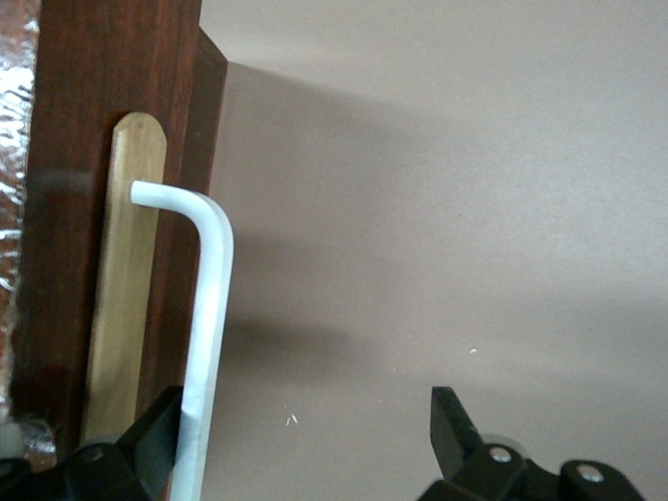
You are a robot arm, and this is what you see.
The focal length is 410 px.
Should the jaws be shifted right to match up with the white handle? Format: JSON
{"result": false}

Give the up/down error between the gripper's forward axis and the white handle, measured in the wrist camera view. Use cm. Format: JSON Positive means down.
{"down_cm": -8.0}

